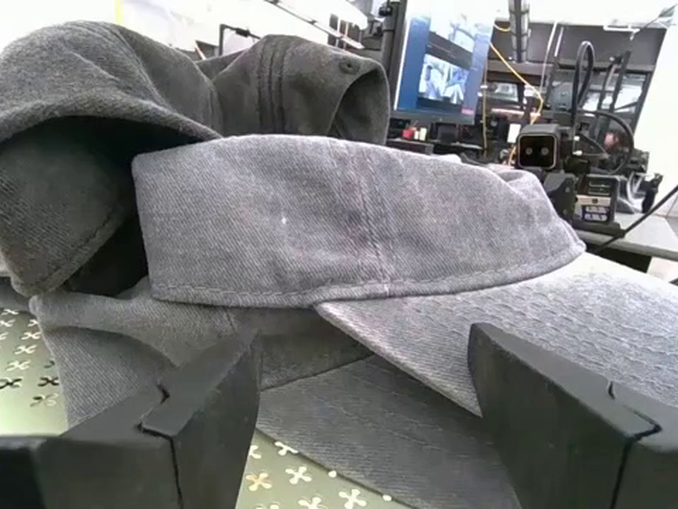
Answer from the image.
Query: If the jaws kept going straight ahead, would they pass within 4 cm of the light cap located at (359,212)? (Y/N)
Result: Y
Query: Can you tell how far the light cap located at (359,212) is from the camera? Answer in a sentence.
Result: It's roughly 12.8 cm from the lens.
